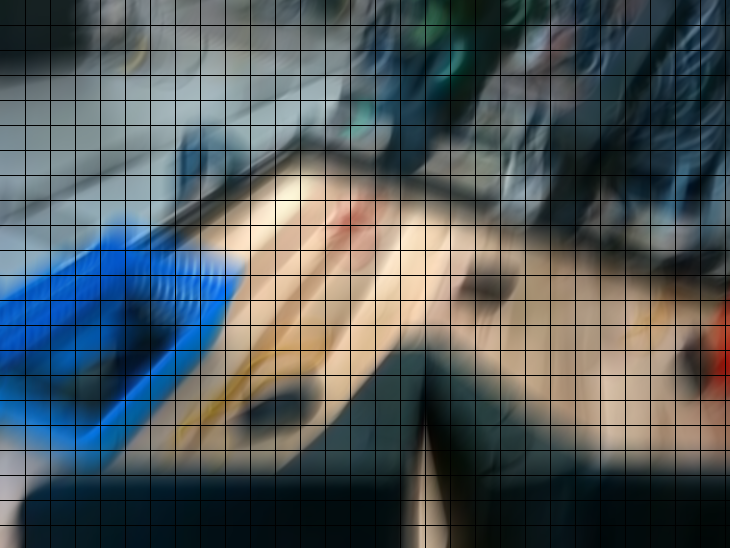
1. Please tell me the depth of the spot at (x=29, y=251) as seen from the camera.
1.72 metres.
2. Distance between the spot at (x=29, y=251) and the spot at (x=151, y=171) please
0.75 metres.
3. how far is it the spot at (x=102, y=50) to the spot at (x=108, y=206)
2.10 metres.
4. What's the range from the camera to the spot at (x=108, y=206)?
2.03 metres.
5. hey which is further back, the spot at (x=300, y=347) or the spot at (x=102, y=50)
The spot at (x=102, y=50).
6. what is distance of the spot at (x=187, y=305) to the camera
0.38 metres.
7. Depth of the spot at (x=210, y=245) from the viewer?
0.48 metres.
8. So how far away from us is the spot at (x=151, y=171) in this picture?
2.34 metres.
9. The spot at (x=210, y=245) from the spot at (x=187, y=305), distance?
0.11 metres.
